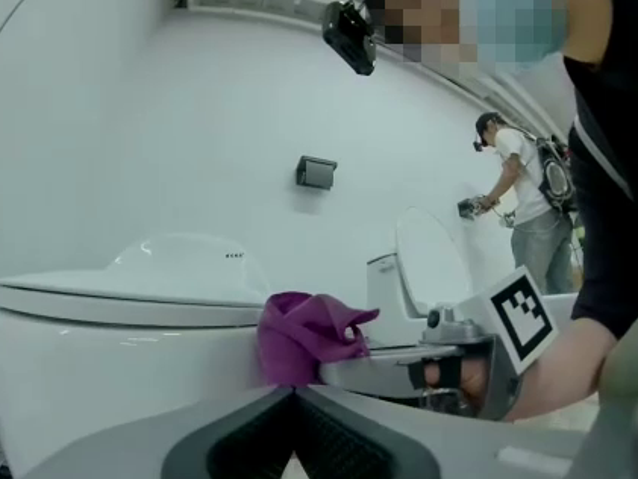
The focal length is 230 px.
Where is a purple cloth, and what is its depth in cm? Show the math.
Location: (302, 331)
Edges: (259, 335), (366, 345)
Span in pixels = sqrt((366 - 259)^2 + (345 - 335)^2) = 107 px
True span ≈ 8.2 cm
Distance from the camera = focal length * true span / span in pixels = 230 * 8.2 / 107 = 17.6 cm
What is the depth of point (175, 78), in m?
0.984
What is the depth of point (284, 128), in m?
1.083
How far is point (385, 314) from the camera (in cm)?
74.6
